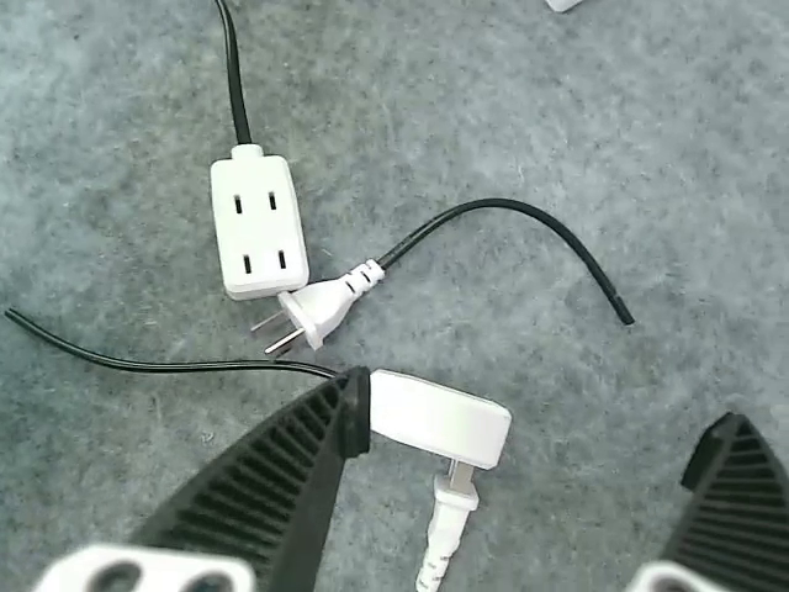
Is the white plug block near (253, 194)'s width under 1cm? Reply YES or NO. NO
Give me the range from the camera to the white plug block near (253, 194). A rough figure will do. 20cm
